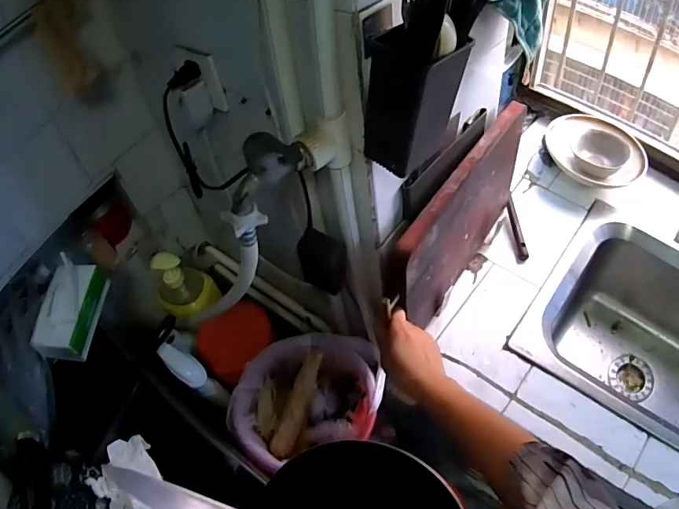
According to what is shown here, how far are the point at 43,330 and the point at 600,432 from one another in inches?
33.97

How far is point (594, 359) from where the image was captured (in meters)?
0.907

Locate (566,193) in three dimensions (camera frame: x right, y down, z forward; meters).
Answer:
(0.454, -0.134, 0.903)

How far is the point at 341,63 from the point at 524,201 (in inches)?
24.65

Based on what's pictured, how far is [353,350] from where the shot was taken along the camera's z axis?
752mm

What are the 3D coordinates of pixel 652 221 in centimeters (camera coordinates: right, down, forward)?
(63.8, -8.4, 84.9)

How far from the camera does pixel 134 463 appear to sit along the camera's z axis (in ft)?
1.812

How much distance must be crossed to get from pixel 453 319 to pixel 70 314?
0.606 m

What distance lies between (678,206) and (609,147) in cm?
21.0

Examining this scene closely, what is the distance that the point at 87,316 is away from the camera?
0.658 m

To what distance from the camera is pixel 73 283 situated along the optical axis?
653 mm

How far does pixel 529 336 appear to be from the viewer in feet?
2.406

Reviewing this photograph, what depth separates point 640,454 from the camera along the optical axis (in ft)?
1.940

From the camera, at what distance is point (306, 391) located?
29.05 inches

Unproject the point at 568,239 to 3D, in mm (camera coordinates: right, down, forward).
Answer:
(421, -35, 828)

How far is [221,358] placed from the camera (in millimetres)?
759
